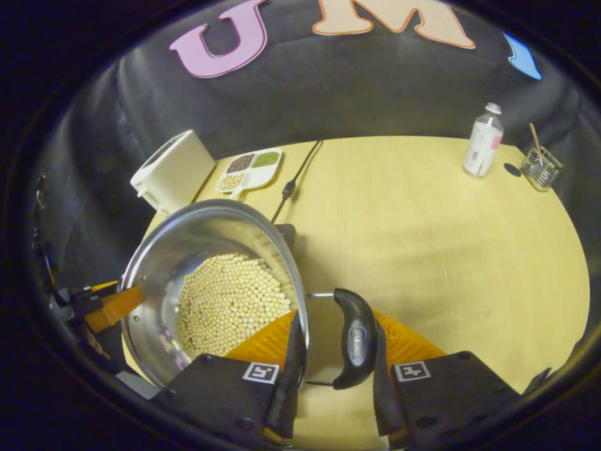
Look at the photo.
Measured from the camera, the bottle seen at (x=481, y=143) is 234 millimeters away.
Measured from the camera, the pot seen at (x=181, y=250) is 246 millimeters away.
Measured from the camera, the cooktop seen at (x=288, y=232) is 282 millimeters away.
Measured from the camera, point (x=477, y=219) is 254 millimeters away.
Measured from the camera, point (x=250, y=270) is 233 millimeters away.
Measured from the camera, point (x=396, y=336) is 91 millimeters away.
